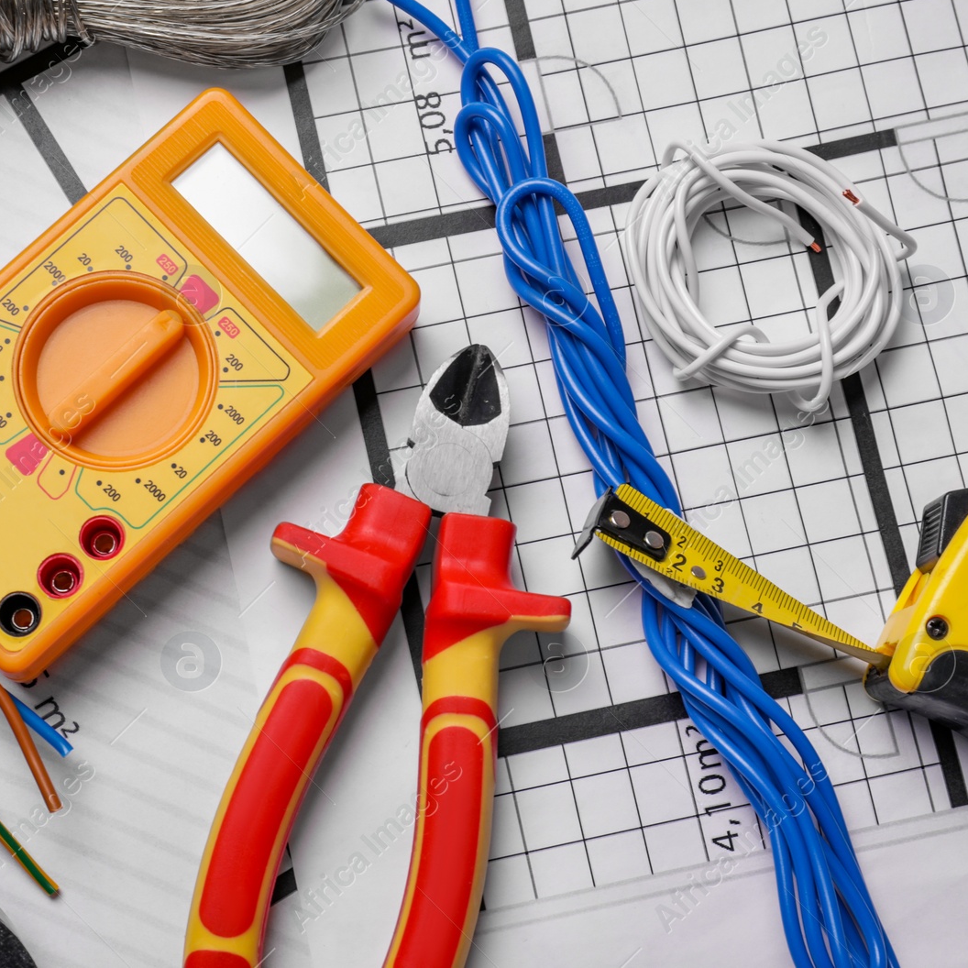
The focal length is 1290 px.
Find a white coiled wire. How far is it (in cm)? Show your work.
Location: (749, 342)
Edge pixels: (635, 195), (887, 339)
Span in pixels = √((887 - 635)² + (339 - 195)²) = 290 px
Real span ≈ 6.9 cm
Depth = focal length × real span / span in pixels = 1290 × 6.9 / 290 = 30.7 cm
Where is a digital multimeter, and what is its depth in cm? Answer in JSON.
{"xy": [115, 385], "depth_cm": 28.6}
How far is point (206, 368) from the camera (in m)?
0.29
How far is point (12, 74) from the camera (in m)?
0.32
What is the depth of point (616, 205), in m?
0.32
